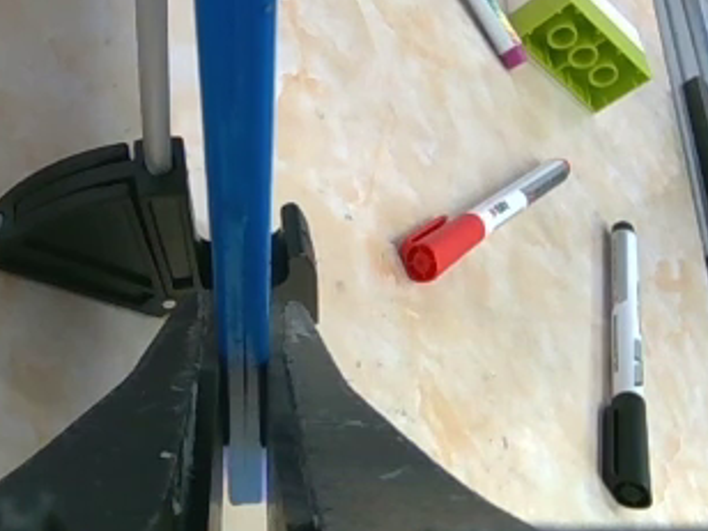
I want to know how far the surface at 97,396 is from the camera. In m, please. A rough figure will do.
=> That's 0.10 m.
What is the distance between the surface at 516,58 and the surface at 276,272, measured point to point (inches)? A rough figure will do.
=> Estimated: 10 in.
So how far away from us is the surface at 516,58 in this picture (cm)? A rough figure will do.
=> Roughly 44 cm.
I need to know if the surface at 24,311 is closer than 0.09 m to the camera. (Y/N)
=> N
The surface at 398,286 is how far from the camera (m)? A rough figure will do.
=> That's 0.29 m.
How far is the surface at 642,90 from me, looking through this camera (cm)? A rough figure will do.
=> Estimated at 57 cm.
